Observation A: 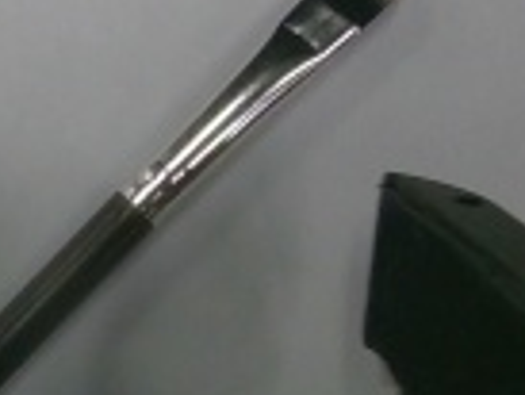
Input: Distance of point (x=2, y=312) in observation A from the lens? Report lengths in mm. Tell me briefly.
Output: 117 millimetres from the camera.
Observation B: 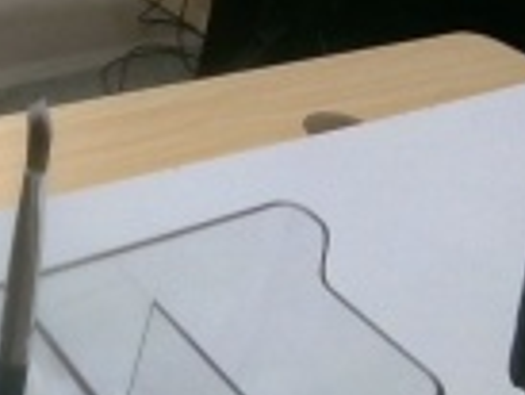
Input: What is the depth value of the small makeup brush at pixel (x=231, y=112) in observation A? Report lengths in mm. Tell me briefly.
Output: Depth: 127 millimetres.
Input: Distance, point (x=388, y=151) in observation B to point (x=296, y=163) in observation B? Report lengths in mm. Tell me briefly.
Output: About 62 millimetres, straight-line.
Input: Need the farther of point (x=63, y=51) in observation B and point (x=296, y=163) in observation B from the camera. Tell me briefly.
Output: point (x=63, y=51) in observation B
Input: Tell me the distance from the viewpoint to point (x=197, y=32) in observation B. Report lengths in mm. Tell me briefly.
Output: Its depth is about 2143 millimetres.
